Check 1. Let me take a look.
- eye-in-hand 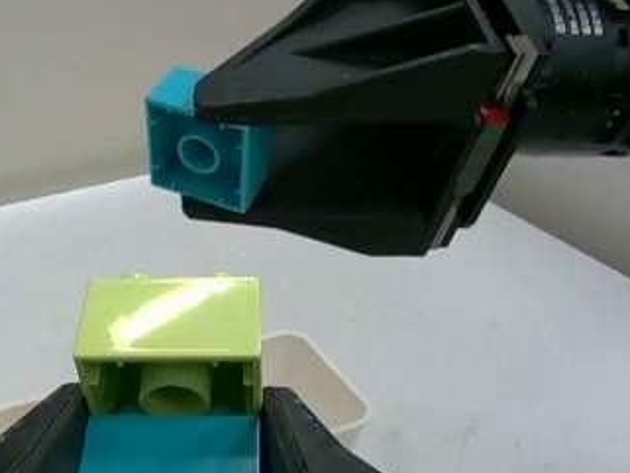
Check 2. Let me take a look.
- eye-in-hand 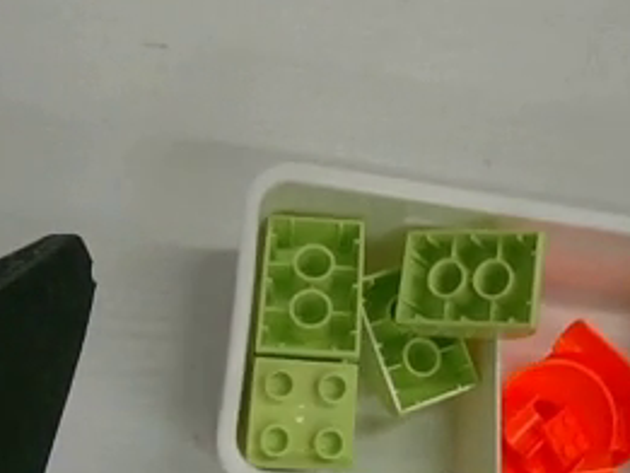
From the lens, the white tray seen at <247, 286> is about 28 cm away.
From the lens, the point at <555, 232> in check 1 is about 87 cm away.
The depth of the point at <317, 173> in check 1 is 26 cm.
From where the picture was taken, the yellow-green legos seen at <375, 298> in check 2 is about 33 cm away.
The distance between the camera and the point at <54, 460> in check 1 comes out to 11 cm.
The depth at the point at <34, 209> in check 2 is 34 cm.
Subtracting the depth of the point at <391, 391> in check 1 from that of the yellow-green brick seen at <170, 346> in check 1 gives -45 cm.
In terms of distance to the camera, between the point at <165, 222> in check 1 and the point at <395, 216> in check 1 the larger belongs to the point at <165, 222> in check 1.
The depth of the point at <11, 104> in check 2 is 35 cm.
